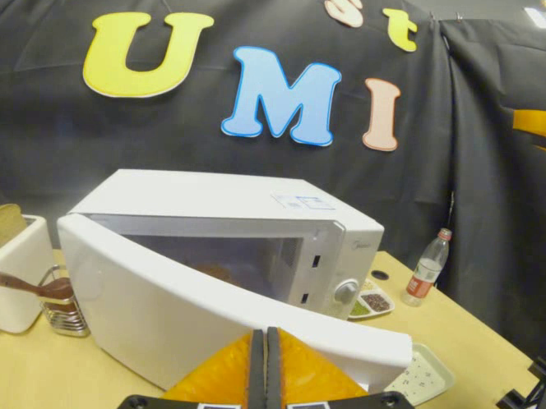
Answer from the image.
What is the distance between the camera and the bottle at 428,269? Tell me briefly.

Roughly 21.8 inches.

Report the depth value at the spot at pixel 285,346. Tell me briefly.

4.4 inches.

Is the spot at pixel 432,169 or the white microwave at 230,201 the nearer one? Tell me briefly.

the white microwave at 230,201

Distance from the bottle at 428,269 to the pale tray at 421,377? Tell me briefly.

Just about 12.1 inches.

